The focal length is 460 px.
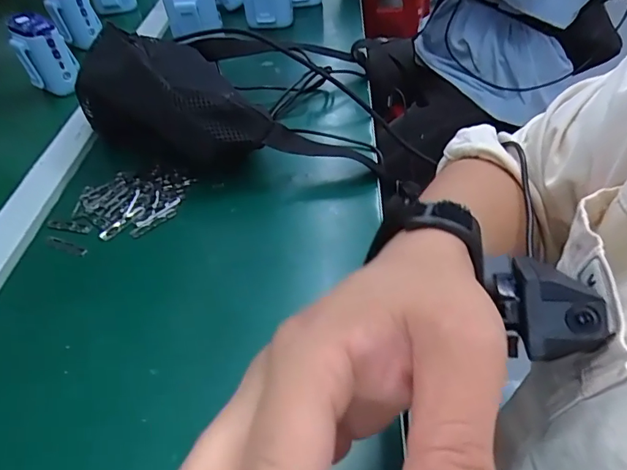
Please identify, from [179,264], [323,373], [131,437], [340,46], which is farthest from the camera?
[340,46]

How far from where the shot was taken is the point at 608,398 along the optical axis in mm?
163

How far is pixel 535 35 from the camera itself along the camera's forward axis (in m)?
0.718

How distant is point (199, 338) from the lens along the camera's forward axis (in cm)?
30.5

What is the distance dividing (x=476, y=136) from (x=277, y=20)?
43.8cm

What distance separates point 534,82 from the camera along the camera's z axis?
72.2 cm

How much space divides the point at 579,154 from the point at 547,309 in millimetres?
124

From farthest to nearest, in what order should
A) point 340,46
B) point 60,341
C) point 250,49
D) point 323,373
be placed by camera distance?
point 340,46
point 250,49
point 60,341
point 323,373

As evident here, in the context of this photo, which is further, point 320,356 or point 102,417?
point 102,417

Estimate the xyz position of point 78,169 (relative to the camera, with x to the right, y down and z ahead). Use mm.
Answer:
(-239, -67, 465)

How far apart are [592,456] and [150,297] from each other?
0.929 feet

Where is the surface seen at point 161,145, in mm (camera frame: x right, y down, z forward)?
(-139, -82, 417)

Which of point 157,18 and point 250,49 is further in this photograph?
point 157,18

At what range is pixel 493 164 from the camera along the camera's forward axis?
0.301 m

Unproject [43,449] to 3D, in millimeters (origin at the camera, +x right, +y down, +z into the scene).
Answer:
(-157, 125, 266)

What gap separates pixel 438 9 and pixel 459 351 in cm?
81.7

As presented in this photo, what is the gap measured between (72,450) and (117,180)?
0.247 meters

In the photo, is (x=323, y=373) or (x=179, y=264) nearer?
(x=323, y=373)

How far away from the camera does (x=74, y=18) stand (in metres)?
0.650

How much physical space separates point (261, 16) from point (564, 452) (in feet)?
2.076

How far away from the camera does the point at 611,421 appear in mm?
160

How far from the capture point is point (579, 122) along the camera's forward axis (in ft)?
0.864

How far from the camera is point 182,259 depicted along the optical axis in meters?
0.360
